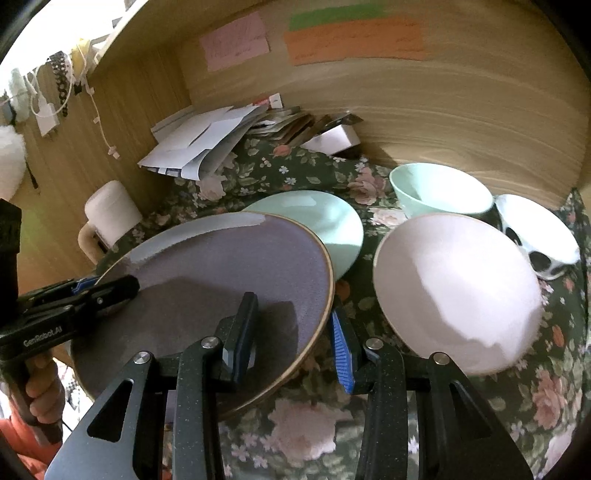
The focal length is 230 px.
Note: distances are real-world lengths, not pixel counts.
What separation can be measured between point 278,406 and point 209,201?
31.1 cm

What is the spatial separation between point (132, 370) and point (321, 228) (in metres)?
0.257

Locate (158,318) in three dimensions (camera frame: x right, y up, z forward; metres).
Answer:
(-0.092, -0.051, 0.134)

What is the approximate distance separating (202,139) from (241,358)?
0.942 ft

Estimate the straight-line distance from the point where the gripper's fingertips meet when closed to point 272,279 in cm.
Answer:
2.1

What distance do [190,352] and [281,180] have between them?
0.874 feet

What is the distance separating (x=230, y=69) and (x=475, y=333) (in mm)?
521

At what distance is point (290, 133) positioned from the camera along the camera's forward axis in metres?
0.293

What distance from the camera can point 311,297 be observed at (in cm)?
11.6

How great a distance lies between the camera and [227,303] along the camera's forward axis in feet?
0.446

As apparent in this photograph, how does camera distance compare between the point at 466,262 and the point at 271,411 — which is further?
the point at 466,262

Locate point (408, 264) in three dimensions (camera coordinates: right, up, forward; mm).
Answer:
(109, -18, 190)

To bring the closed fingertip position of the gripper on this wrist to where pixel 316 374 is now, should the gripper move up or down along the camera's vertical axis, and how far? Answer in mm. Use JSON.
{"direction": "down", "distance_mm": 67}

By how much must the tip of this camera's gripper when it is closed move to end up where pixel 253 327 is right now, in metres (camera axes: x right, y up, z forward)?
(-0.018, -0.001, -0.031)

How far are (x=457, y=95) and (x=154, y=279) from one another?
41.7cm

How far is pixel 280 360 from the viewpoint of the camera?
0.093 meters

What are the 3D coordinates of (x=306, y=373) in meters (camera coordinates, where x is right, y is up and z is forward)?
(0.013, -0.104, 0.164)

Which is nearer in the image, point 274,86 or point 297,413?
point 297,413

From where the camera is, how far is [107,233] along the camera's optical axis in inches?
10.68

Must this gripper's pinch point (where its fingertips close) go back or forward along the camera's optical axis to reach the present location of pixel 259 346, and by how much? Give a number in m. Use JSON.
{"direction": "back", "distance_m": 0.027}

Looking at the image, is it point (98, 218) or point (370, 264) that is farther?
point (98, 218)

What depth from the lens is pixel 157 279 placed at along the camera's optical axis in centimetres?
16.3

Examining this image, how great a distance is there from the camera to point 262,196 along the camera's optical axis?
0.344 metres

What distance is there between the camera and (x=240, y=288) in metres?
0.141

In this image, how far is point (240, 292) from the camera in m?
0.139

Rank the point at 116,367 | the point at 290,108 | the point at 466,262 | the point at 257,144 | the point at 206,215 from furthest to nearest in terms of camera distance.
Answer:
the point at 206,215
the point at 290,108
the point at 257,144
the point at 466,262
the point at 116,367

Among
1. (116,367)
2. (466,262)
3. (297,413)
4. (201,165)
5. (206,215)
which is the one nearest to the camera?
(116,367)
